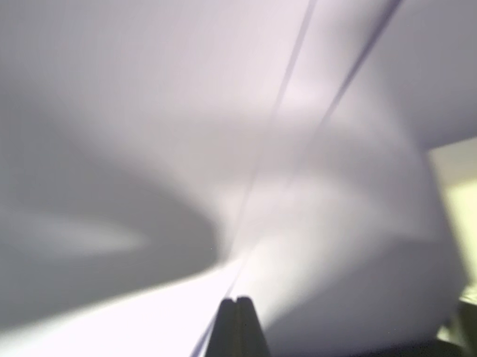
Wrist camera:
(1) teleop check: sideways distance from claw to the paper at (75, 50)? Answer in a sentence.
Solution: The lateral offset of the paper at (75, 50) from the gripper fingertips is 3.2 cm left.
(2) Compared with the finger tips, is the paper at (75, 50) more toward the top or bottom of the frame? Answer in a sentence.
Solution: The paper at (75, 50) is nearer the top of the frame than the finger tips.
